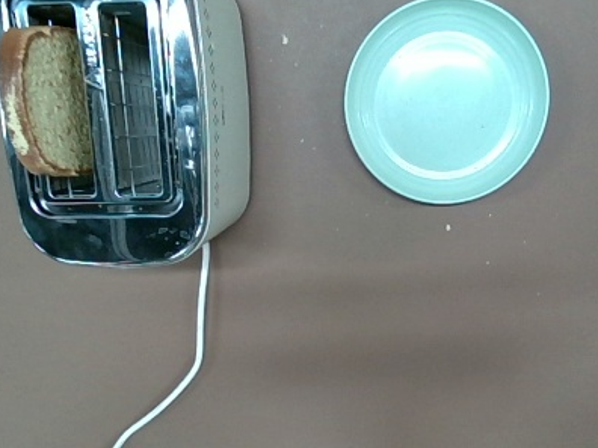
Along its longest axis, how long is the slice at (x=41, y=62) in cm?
10.1cm

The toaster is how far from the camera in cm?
41.2cm

